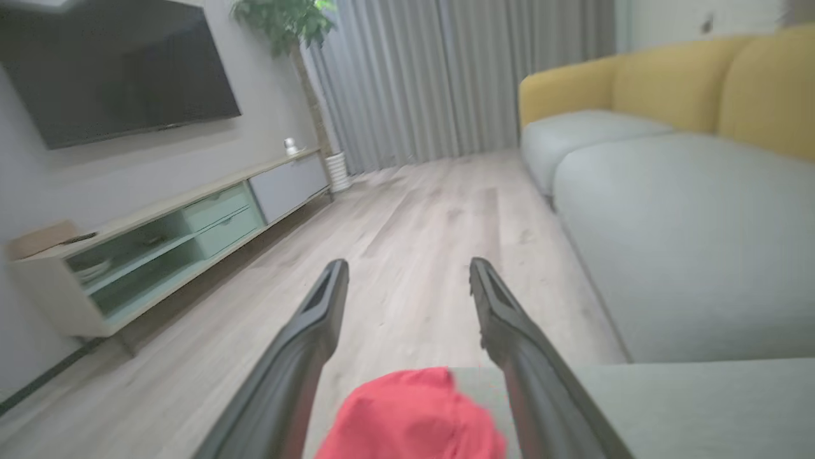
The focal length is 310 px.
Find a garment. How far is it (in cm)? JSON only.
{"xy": [405, 416], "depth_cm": 26.8}
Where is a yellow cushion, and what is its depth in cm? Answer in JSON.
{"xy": [669, 83], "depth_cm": 144.7}
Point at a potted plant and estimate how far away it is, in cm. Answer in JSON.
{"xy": [290, 21], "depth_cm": 248.9}
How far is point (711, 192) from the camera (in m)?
0.677
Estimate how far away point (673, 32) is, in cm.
186.8
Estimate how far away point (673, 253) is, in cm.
55.8
